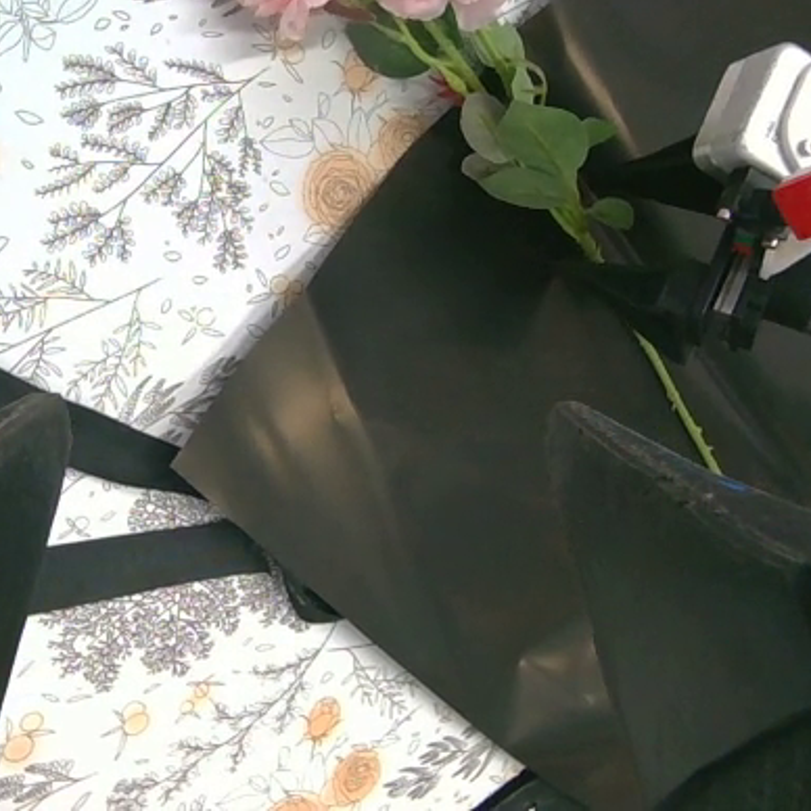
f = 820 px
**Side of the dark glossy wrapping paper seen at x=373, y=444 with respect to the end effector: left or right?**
right

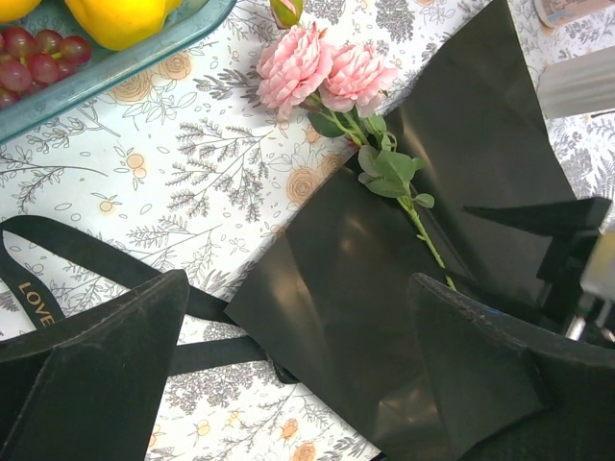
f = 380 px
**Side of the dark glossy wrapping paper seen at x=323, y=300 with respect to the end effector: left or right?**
right

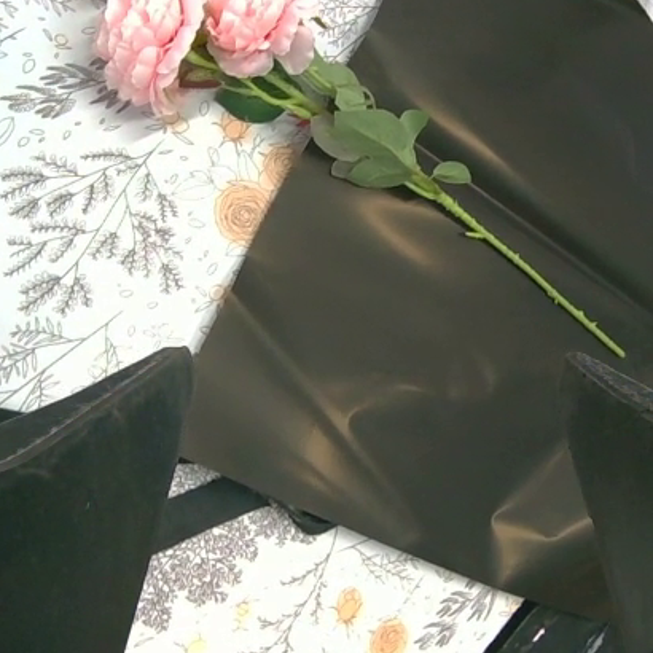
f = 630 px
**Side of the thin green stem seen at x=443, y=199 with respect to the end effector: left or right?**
right

